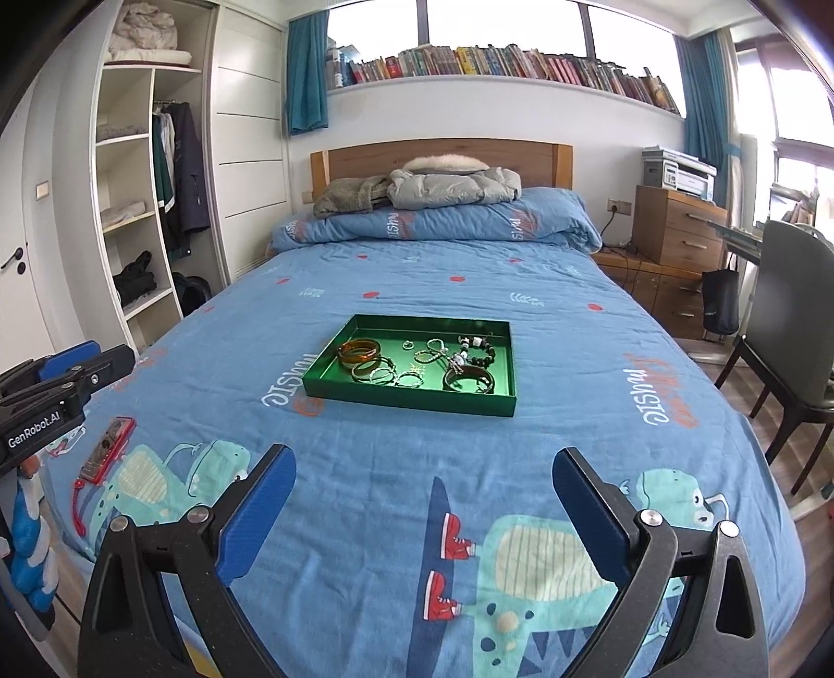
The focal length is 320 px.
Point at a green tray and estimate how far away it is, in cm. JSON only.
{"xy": [326, 379], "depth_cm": 43.4}
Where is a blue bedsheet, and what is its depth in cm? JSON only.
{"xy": [334, 596], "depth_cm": 22.0}
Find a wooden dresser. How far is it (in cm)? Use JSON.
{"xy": [676, 243], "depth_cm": 126.4}
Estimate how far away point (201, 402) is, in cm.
44.6
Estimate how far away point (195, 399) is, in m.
0.46
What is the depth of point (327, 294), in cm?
81.4
